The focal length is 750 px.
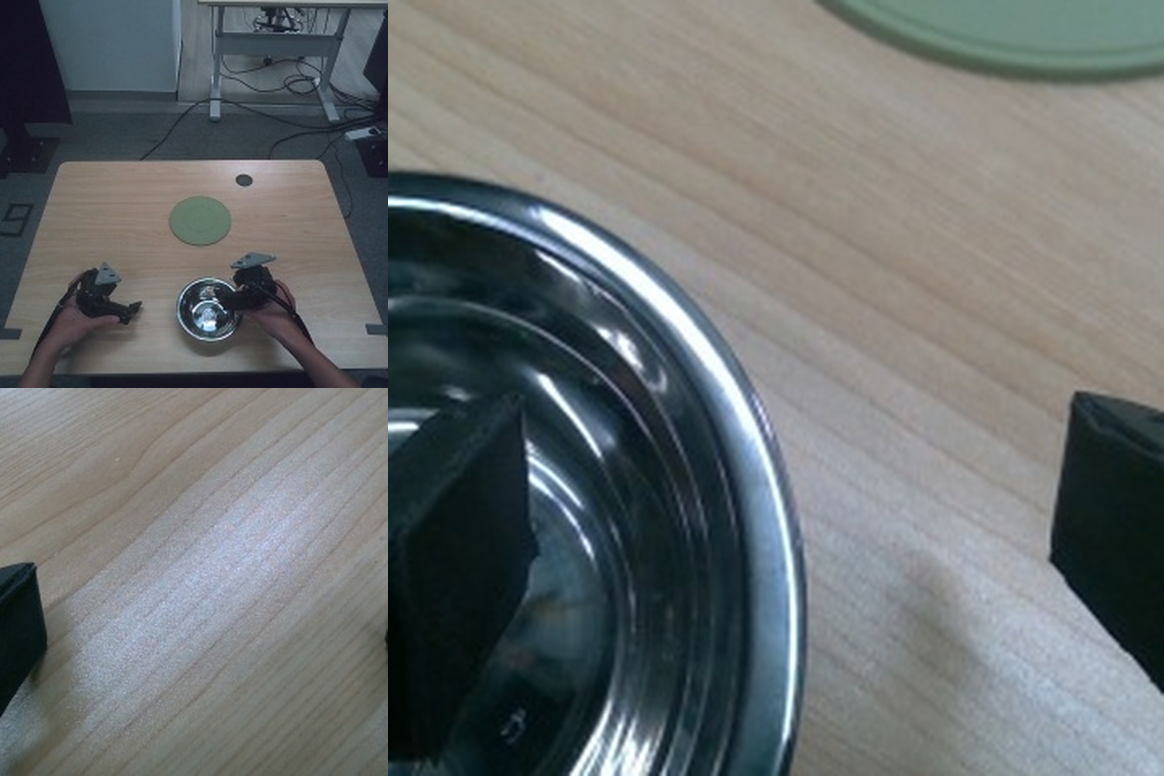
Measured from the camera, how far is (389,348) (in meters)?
0.131

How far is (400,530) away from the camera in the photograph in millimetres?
64

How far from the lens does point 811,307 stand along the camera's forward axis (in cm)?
16.3

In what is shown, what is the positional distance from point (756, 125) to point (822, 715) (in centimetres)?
13.5

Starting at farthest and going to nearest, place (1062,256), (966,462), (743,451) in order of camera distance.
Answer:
1. (1062,256)
2. (966,462)
3. (743,451)

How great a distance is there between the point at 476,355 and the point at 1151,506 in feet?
0.349

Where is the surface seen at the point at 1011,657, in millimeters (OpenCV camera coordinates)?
(41, 47, 133)

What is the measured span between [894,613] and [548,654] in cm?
6.1

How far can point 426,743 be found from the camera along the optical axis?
6.7 cm

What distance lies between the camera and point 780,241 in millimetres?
170

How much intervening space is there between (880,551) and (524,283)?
0.081 m

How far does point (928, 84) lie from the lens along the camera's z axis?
19.2 cm

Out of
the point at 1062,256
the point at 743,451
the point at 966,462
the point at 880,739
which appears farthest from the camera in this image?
the point at 1062,256

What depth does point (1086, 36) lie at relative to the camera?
196mm

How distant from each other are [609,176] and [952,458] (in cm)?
10.3

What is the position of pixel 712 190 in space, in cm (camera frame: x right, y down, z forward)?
(-1.5, -4.7, 17.6)

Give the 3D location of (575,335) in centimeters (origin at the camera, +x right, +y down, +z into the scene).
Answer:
(-3.5, -0.9, 12.8)

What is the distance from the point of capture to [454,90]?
0.620 feet

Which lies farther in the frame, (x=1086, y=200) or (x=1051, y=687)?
(x=1086, y=200)

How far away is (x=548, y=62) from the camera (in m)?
0.194

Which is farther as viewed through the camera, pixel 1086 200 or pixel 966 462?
pixel 1086 200

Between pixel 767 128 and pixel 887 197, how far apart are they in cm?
3.5
